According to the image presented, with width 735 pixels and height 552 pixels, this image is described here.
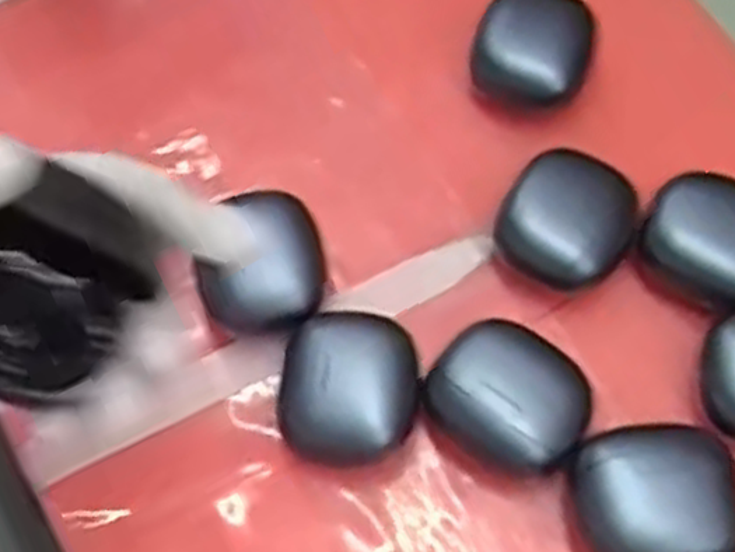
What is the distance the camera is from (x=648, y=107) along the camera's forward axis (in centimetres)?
43.5

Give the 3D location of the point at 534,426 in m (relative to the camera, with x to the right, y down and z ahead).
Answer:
(0.058, 0.053, 0.353)

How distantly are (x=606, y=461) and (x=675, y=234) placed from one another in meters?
0.095

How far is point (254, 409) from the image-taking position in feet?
1.246

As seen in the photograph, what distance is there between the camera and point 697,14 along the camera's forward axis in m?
0.493

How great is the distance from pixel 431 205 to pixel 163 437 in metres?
0.147

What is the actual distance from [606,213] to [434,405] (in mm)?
100

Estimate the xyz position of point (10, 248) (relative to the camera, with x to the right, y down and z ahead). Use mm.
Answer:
(-93, -7, 264)

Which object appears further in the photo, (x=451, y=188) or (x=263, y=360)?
(x=451, y=188)

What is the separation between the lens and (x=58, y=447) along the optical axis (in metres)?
0.380

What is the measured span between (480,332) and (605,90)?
0.133 meters

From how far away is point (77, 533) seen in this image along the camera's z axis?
369 millimetres

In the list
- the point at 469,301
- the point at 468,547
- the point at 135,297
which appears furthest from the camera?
the point at 469,301

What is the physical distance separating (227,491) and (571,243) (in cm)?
15.8

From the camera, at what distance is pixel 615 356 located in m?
0.392

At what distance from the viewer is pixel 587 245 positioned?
1.251 ft

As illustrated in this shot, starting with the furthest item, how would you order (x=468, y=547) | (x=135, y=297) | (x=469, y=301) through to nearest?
(x=469, y=301), (x=468, y=547), (x=135, y=297)

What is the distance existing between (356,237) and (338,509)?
0.113 meters

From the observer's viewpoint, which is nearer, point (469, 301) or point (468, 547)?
point (468, 547)

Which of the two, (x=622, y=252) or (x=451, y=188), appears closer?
(x=622, y=252)

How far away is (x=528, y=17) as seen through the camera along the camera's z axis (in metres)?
0.429

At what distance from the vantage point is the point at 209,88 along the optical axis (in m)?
0.485

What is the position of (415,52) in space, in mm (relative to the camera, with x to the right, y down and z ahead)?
(22, -104, 469)
